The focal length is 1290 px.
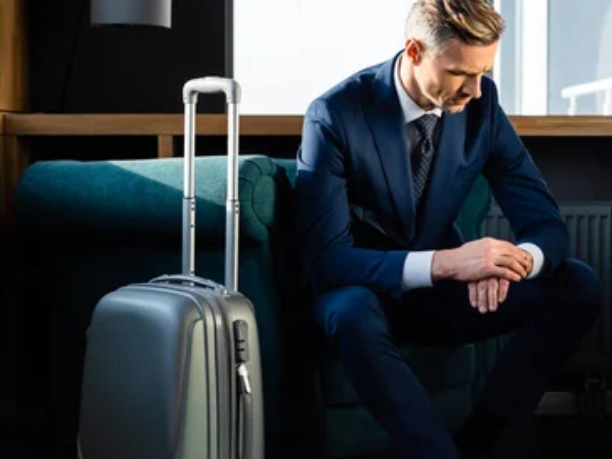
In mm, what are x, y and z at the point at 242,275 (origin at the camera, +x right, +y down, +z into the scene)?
(-124, 90, 2519)

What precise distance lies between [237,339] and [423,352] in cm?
63

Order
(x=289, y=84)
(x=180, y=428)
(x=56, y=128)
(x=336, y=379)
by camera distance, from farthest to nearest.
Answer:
(x=289, y=84) → (x=56, y=128) → (x=336, y=379) → (x=180, y=428)

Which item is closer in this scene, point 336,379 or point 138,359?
point 138,359

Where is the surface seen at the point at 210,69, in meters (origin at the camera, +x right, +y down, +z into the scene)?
(-0.30, -0.51, 4.08)

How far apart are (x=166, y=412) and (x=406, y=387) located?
0.46 metres

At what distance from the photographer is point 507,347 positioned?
100 inches

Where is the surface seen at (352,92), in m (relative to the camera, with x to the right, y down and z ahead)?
(0.09, -0.28, 2.60)

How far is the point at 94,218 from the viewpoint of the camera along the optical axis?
8.54ft

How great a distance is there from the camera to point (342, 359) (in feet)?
7.83

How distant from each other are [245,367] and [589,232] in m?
1.74

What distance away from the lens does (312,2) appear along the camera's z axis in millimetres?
5306

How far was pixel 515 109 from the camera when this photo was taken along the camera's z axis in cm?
812

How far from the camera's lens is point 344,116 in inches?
101

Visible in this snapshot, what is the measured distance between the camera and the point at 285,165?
9.35 feet

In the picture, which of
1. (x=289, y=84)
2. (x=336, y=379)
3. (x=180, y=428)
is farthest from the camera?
(x=289, y=84)

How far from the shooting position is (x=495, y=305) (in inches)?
96.9

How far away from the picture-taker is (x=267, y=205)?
8.15 ft

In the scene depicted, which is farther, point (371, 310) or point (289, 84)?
point (289, 84)

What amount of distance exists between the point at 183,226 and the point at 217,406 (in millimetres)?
402

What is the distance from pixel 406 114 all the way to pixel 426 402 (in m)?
0.62

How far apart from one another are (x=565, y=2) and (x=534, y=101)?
977 millimetres
